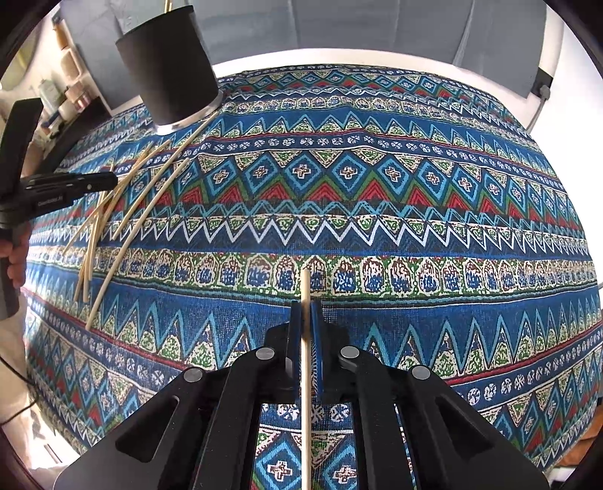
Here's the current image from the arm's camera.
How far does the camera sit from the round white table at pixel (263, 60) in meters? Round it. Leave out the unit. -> 0.35
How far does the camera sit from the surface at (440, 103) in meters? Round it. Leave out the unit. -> 0.23
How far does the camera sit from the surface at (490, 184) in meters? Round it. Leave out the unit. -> 0.16
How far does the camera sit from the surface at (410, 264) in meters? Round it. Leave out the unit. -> 0.14
